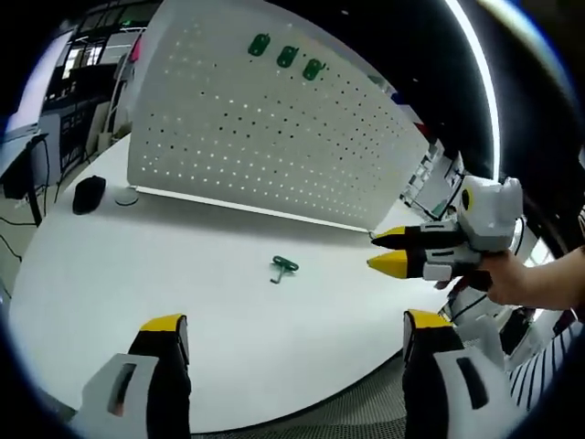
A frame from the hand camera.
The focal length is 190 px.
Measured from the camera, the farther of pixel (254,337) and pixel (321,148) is pixel (321,148).
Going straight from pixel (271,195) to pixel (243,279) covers 204 millimetres.
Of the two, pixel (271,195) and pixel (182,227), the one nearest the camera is pixel (182,227).
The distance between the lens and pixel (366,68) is 2327 millimetres.
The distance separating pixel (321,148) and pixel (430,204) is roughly 4900 millimetres.
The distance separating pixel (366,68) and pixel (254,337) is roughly 3774 millimetres.
